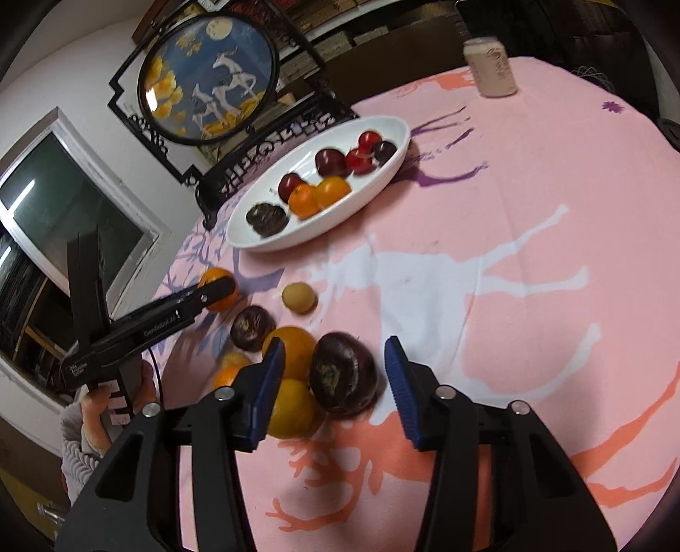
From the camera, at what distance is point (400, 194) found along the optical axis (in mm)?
227

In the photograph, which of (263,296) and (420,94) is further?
(420,94)

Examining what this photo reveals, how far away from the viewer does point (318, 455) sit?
0.123m

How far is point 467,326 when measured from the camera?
12.6 cm

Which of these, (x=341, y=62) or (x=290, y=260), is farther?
(x=341, y=62)

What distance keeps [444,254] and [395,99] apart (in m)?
0.433

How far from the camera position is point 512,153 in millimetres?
174

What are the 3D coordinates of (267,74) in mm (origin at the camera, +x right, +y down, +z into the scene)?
(-133, -396, 382)

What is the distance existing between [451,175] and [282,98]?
3.858ft

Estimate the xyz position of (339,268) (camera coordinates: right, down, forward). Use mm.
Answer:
(2, -7, 209)

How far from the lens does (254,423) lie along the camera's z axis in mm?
68

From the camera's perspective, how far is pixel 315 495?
0.106m

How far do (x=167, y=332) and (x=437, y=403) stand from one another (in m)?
0.172

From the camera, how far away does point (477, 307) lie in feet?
0.421

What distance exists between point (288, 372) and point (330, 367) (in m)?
0.031

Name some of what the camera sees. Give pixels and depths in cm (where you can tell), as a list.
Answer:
- dark water chestnut [342,374]
- mandarin [213,278]
- longan [300,298]: 19.1 cm

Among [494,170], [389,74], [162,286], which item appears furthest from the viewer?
[389,74]

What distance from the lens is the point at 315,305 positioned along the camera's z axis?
20.0 centimetres
